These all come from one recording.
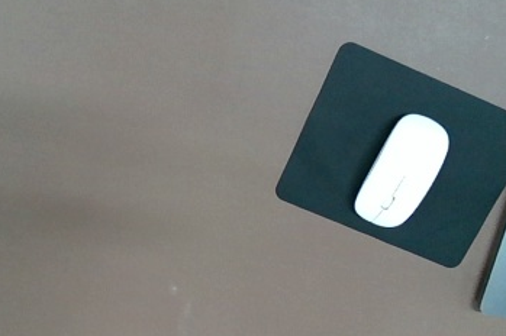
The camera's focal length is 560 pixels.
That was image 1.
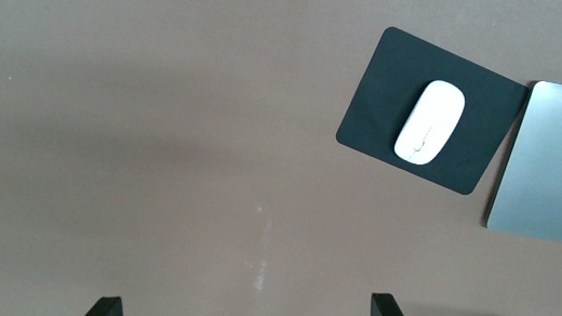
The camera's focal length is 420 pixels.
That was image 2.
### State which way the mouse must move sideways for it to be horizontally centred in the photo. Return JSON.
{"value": "left"}

